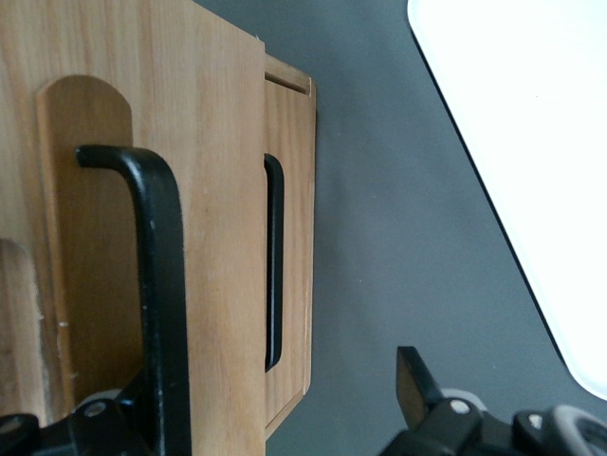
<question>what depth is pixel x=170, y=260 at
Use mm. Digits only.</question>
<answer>116</answer>
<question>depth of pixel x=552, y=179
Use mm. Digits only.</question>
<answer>290</answer>
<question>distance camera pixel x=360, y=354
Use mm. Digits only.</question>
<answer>394</answer>
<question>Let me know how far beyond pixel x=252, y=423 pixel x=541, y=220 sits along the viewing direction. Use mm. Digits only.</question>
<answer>82</answer>
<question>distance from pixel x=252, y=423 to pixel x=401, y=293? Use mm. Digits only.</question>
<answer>201</answer>
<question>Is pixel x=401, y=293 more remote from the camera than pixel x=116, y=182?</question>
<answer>Yes.</answer>
